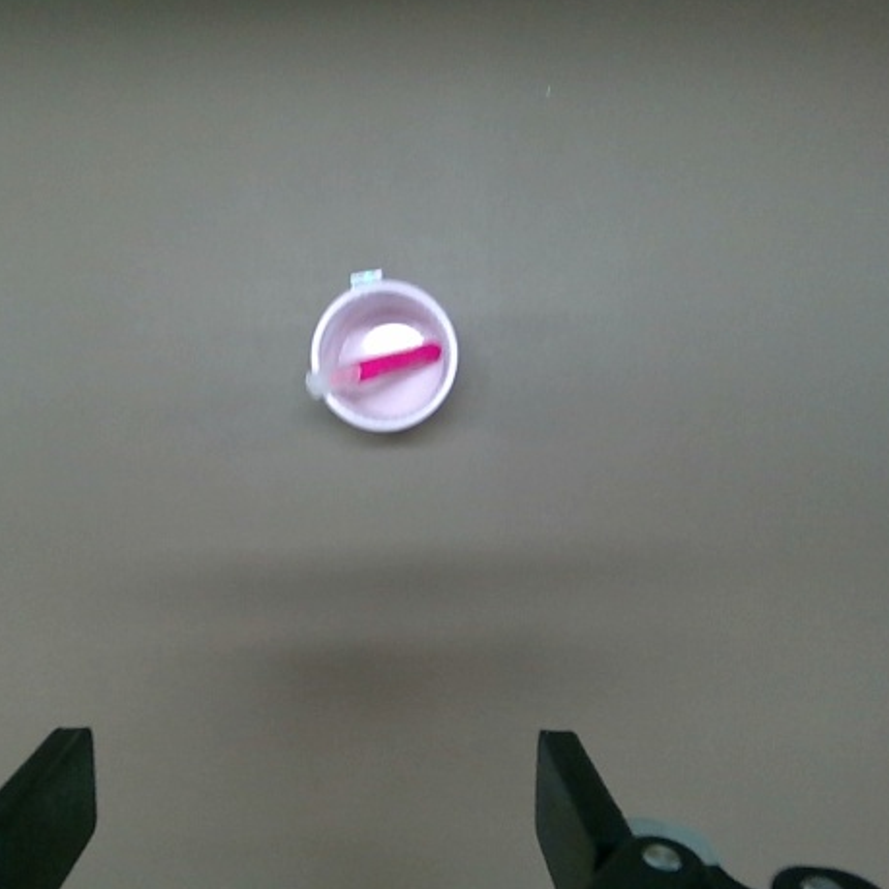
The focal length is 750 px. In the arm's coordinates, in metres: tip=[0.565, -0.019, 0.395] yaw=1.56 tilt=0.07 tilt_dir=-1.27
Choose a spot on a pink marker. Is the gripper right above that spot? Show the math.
Pink marker: pixel (349, 376)
Where the gripper would land: (391, 487)
Error right in the picture ≈ -0.024 m
Error up in the picture ≈ 0.082 m
Picture right, in the arm's axes = (cos(yaw), sin(yaw)) = (cos(1.56), sin(1.56)) = (0.011, 1.000)
Picture up, in the arm's axes = (-sin(yaw), cos(yaw)) = (-1.000, 0.011)
Move = error right × picture right + error up × picture up = -0.024 × (0.011, 1.000) + 0.082 × (-1.000, 0.011) = (-0.082, -0.023) m
Target = tip + move = (0.565, -0.019) + (-0.082, -0.023) = (0.483, -0.042) m
Length of the move = √((-0.082)² + (-0.023)²) = 0.085 m
Lined up (within 0.02 m)? 0.085 ≥ 0.02, so no
